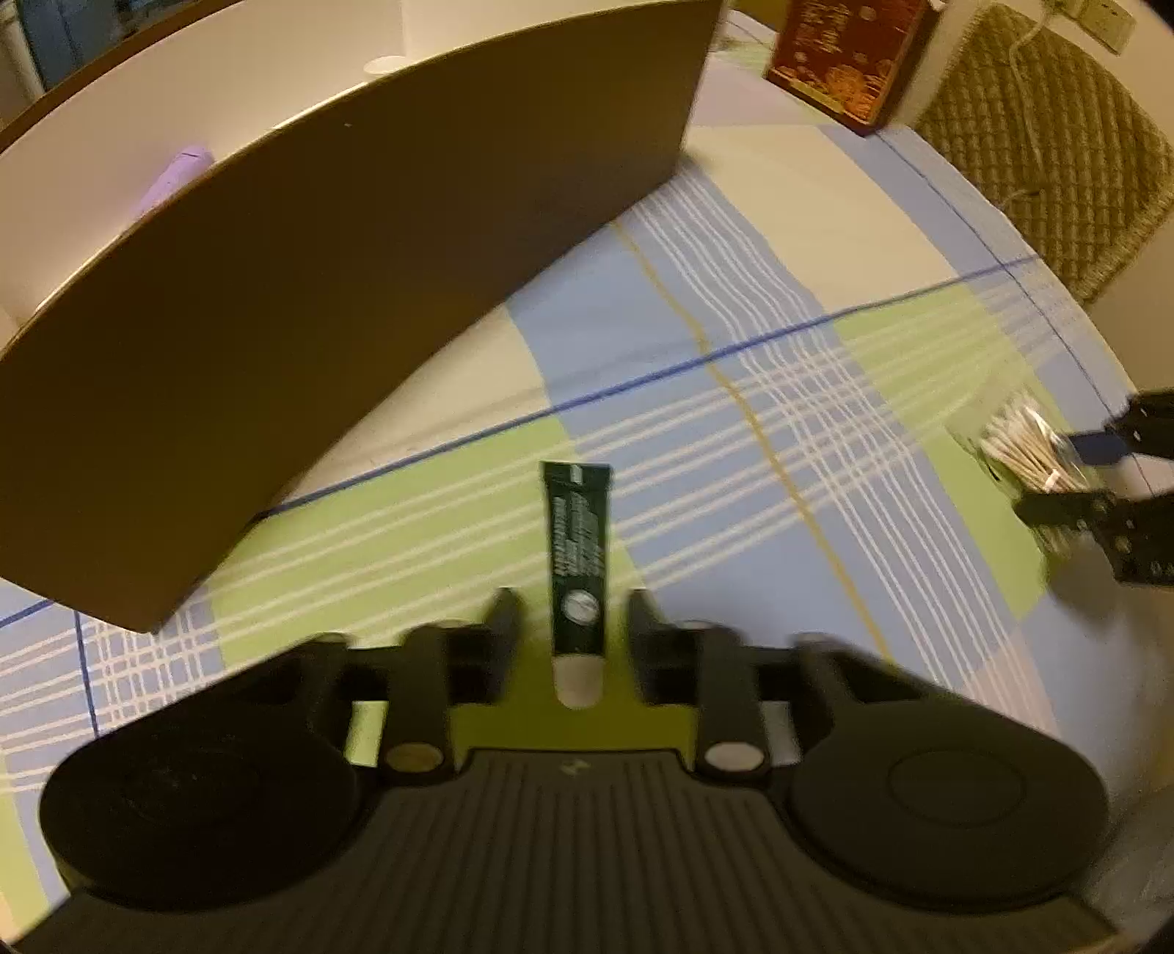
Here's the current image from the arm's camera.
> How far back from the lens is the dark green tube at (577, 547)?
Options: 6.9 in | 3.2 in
6.9 in
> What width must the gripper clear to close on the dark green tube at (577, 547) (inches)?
0.7 in
